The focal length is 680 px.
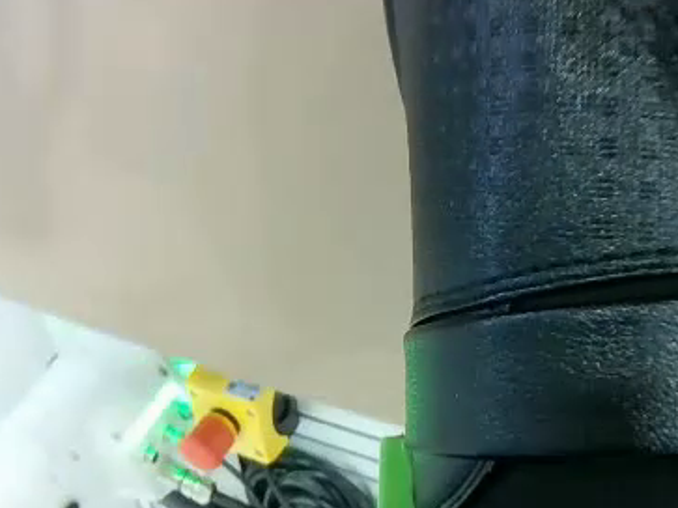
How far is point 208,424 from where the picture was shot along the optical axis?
0.543 meters

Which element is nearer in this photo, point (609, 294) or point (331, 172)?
point (609, 294)

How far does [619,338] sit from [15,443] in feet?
1.892

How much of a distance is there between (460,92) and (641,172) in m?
0.028

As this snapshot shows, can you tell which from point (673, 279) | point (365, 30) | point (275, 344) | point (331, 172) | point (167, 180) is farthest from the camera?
point (275, 344)

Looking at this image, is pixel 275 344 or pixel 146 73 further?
pixel 275 344

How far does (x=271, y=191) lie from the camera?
0.955 ft

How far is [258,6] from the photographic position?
24.8 cm

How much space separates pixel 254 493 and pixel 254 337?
0.362 metres

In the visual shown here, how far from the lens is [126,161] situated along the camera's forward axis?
32.4 cm

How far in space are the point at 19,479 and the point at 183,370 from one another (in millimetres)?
183

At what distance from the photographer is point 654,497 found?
7.6 cm

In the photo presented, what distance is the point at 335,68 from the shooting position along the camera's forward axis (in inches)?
9.71

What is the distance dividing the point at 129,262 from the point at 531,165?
31.2 centimetres

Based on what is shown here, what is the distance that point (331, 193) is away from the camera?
0.277 meters

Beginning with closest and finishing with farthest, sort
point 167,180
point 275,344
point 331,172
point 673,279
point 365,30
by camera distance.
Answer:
point 673,279 < point 365,30 < point 331,172 < point 167,180 < point 275,344

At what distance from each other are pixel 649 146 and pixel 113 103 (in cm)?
27.9

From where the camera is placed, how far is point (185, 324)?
369mm

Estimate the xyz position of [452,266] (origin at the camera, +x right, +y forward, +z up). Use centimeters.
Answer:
(1.6, 9.3, -0.2)

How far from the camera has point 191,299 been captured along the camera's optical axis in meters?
0.355

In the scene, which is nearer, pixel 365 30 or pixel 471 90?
pixel 471 90

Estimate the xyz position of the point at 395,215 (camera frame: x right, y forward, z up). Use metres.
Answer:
(0.022, 0.269, 0.015)

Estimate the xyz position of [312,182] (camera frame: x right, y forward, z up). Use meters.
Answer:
(-0.011, 0.278, 0.030)
